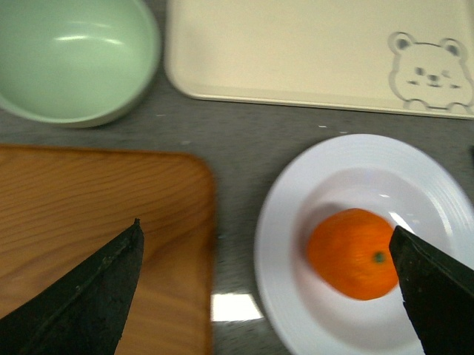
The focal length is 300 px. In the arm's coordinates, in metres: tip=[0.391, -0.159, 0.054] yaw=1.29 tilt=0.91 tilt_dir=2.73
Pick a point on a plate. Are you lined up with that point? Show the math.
Plate: at (378, 174)
Going straight down, the gripper lands at: (213, 272)
Error right in the image ≈ 0.151 m
Error up in the image ≈ 0.091 m
Image right, in the arm's axes = (cos(yaw), sin(yaw)) = (cos(1.29), sin(1.29)) = (0.277, 0.961)
Image up, in the arm's axes = (-sin(yaw), cos(yaw)) = (-0.961, 0.277)
Move = error right × image right + error up × image up = 0.151 × (0.277, 0.961) + 0.091 × (-0.961, 0.277) = (-0.046, 0.170) m
Target = tip + move = (0.391, -0.159) + (-0.046, 0.170) = (0.345, 0.011) m
Length of the move = √((-0.046)² + 0.170²) = 0.176 m
Lined up (within 0.02 m)? 0.176 ≥ 0.02, so no
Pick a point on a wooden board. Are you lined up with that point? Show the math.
Wooden board: at (69, 200)
Going straight down, the gripper lands at: (213, 272)
Error right in the image ≈ -0.122 m
Error up in the image ≈ 0.052 m
Image right, in the arm's axes = (cos(yaw), sin(yaw)) = (cos(1.29), sin(1.29)) = (0.277, 0.961)
Image up, in the arm's axes = (-sin(yaw), cos(yaw)) = (-0.961, 0.277)
Move = error right × image right + error up × image up = -0.122 × (0.277, 0.961) + 0.052 × (-0.961, 0.277) = (-0.084, -0.103) m
Target = tip + move = (0.391, -0.159) + (-0.084, -0.103) = (0.307, -0.262) m
Length of the move = √((-0.084)² + (-0.103)²) = 0.133 m
Lined up (within 0.02 m)? 0.133 ≥ 0.02, so no
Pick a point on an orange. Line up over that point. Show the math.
Orange: at (348, 251)
Going straight down, the gripper lands at: (213, 272)
Error right in the image ≈ 0.091 m
Error up in the image ≈ 0.012 m
Image right, in the arm's axes = (cos(yaw), sin(yaw)) = (cos(1.29), sin(1.29)) = (0.277, 0.961)
Image up, in the arm's axes = (-sin(yaw), cos(yaw)) = (-0.961, 0.277)
Move = error right × image right + error up × image up = 0.091 × (0.277, 0.961) + 0.012 × (-0.961, 0.277) = (0.014, 0.091) m
Target = tip + move = (0.391, -0.159) + (0.014, 0.091) = (0.405, -0.068) m
Length of the move = √(0.014² + 0.091²) = 0.092 m
Lined up already (within 0.02 m)? 0.092 ≥ 0.02, so no
